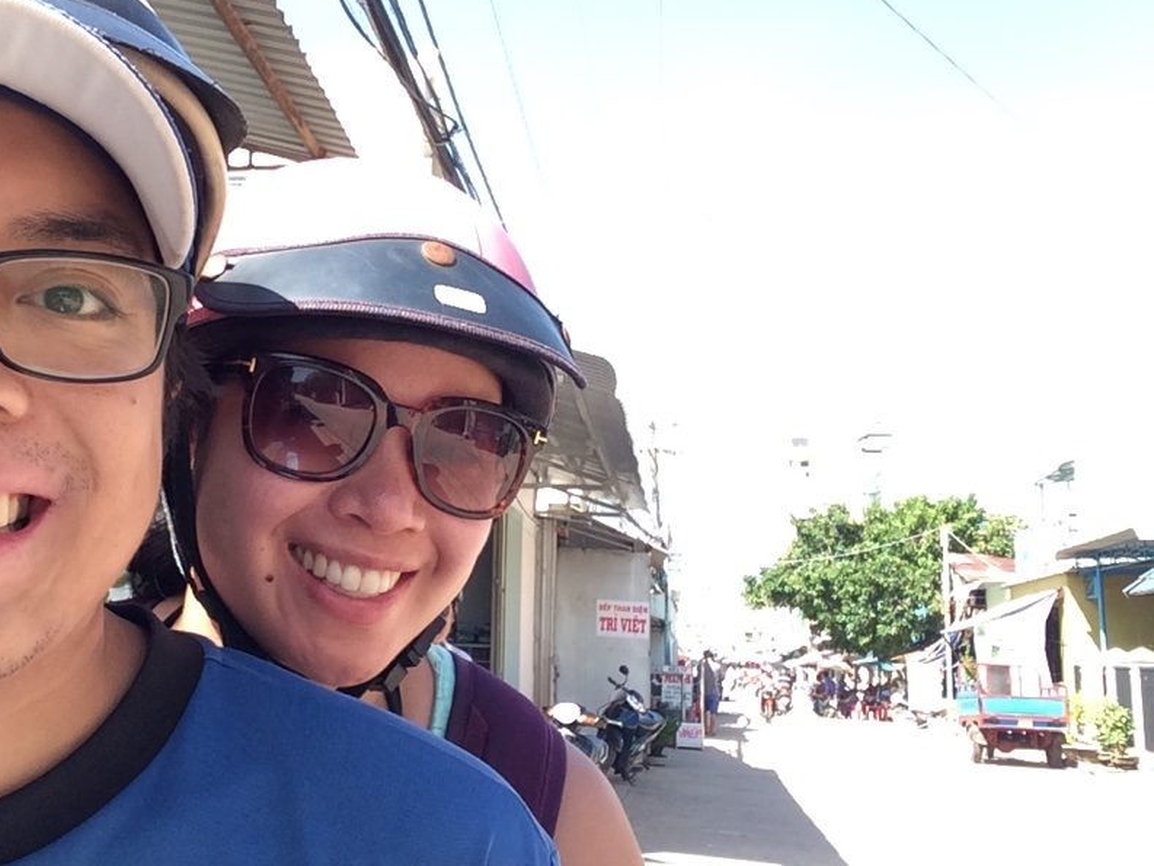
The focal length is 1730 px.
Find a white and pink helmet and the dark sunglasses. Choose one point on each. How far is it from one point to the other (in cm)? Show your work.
White and pink helmet: pixel (379, 272), depth ≈ 76.1 cm
Dark sunglasses: pixel (357, 419), depth ≈ 77.3 cm
Offset in the image plane ≈ 6.6 cm
Depth offset = 77.3 − 76.1 = 1.2 cm
Straight-line distance = √(offset in the image plane² + depth offset²) = √(6.6² + 1.2²) = 6.7 cm
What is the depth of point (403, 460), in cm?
77.6
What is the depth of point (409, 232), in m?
0.796
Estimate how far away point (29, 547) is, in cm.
57.3
